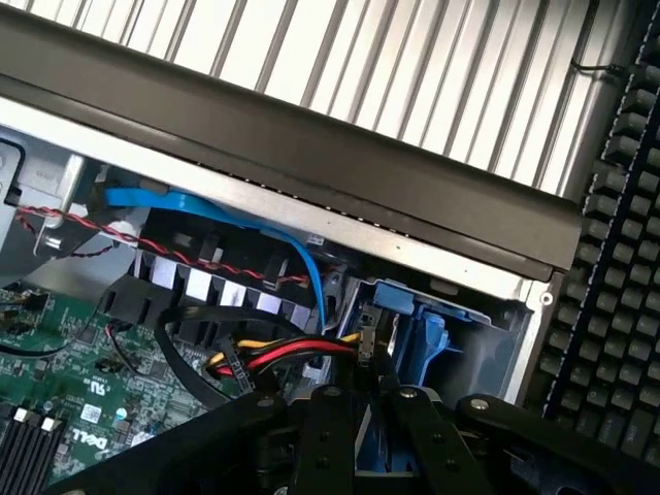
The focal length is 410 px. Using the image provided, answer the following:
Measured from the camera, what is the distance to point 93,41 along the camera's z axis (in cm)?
16.2

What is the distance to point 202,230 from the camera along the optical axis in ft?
0.73

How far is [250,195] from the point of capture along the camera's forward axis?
0.16 meters

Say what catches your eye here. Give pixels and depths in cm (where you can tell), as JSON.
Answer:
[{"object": "blue cable", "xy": [207, 206]}, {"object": "disk", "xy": [425, 330], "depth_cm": 19.2}, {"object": "keyboard", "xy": [608, 290], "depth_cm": 30.1}]

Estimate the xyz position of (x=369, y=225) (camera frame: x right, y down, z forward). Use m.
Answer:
(0.016, -0.010, 0.158)

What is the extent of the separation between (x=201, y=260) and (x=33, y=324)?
0.19 meters

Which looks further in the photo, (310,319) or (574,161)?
(574,161)

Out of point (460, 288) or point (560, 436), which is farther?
point (460, 288)

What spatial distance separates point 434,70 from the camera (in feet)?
1.11

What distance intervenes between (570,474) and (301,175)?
12.1 centimetres

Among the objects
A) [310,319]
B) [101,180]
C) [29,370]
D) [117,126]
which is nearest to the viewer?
[117,126]

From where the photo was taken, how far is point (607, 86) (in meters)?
0.33

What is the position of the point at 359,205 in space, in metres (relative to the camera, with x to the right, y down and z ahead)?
(0.011, -0.018, 0.158)

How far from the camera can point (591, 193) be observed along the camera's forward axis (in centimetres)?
30.9

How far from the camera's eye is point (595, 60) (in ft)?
1.10

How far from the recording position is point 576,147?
33.4cm

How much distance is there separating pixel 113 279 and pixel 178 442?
0.27m
